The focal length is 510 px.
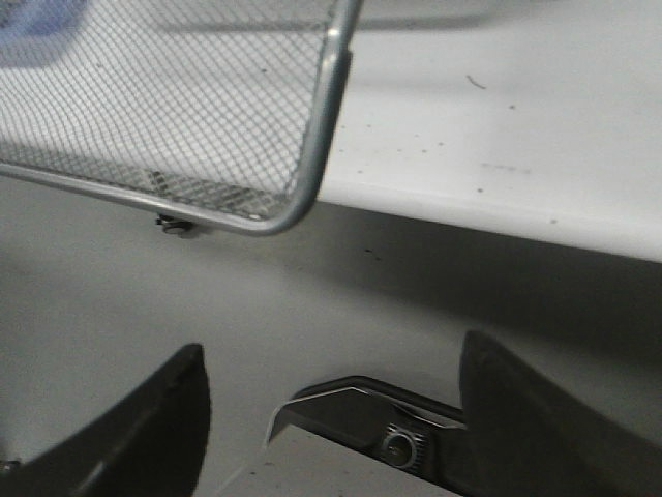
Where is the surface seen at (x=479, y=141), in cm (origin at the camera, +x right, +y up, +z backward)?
(6.5, 4.1, -22.0)

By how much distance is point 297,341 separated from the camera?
1127 mm

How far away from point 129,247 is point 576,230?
1362 mm

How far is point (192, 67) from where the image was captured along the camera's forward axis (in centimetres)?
30.7

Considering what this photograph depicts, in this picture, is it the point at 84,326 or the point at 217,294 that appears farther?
the point at 84,326

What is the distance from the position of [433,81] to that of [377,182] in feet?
0.17

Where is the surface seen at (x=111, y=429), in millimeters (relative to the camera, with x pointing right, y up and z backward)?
(-33, -29, -78)

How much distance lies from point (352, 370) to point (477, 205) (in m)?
0.89

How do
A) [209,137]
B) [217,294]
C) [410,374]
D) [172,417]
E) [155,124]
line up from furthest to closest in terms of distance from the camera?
[217,294]
[410,374]
[155,124]
[209,137]
[172,417]

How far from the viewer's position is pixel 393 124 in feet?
0.79

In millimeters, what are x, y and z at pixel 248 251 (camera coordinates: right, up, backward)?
(-191, -35, -1231)

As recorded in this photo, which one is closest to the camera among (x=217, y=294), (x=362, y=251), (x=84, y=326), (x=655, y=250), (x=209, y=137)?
(x=655, y=250)

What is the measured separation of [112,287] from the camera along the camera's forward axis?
1407 mm

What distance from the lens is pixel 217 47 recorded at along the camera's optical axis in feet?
0.98

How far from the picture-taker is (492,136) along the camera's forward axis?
0.715ft

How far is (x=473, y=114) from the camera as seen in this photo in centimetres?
22.3

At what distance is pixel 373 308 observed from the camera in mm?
1062

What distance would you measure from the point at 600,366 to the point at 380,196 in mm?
769

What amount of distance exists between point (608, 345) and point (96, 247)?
4.207 feet

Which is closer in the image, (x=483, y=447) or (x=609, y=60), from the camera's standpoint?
(x=483, y=447)

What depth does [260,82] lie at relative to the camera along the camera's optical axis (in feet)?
0.92

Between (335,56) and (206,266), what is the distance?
121.1 cm

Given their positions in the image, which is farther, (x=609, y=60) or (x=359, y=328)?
(x=359, y=328)
